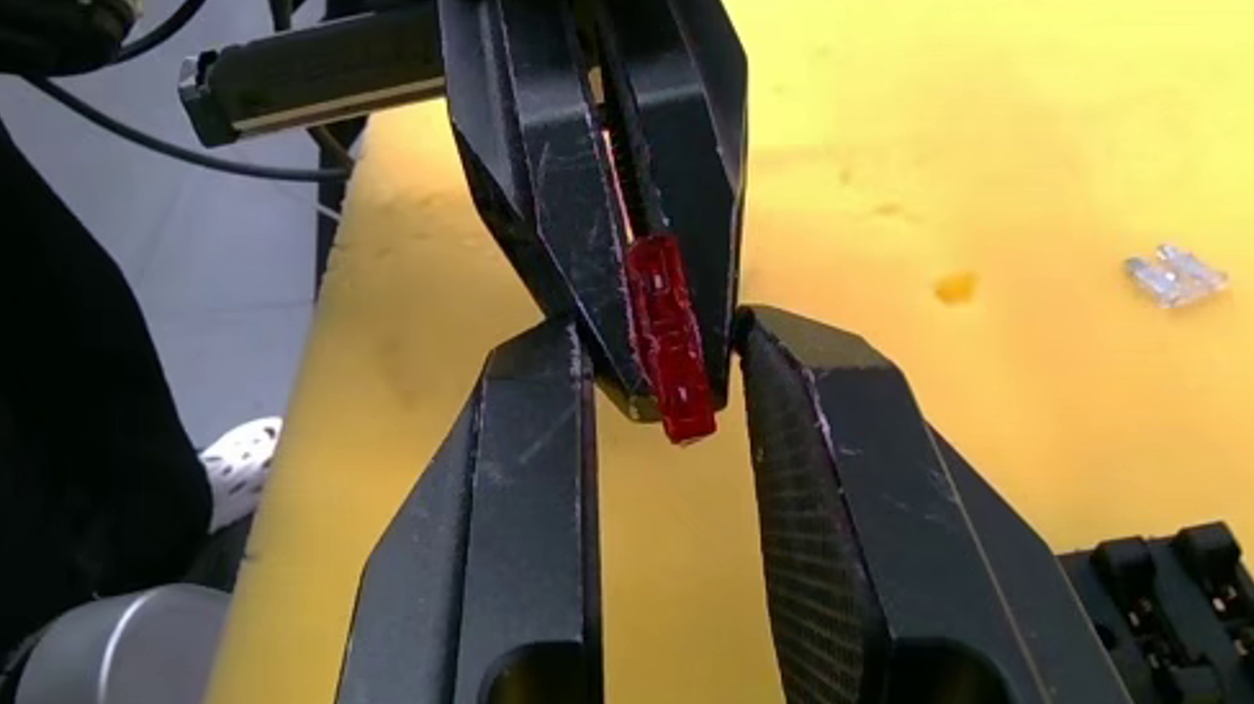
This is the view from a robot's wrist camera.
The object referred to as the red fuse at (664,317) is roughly 1.9 cm long.
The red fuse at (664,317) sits 9.3 cm from the camera.
